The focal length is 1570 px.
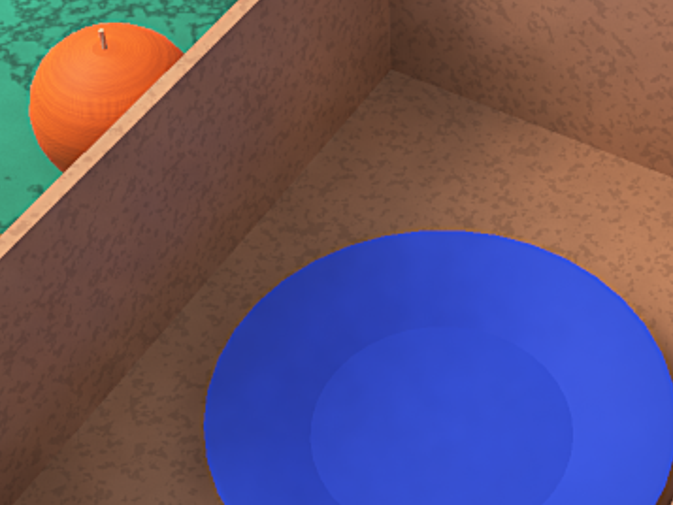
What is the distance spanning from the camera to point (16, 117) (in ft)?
2.58

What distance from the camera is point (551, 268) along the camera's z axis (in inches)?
26.49

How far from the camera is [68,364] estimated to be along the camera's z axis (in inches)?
24.78

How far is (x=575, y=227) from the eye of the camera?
28.09 inches

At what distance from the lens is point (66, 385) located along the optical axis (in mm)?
634

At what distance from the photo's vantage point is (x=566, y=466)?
0.62m

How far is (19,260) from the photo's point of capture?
573mm
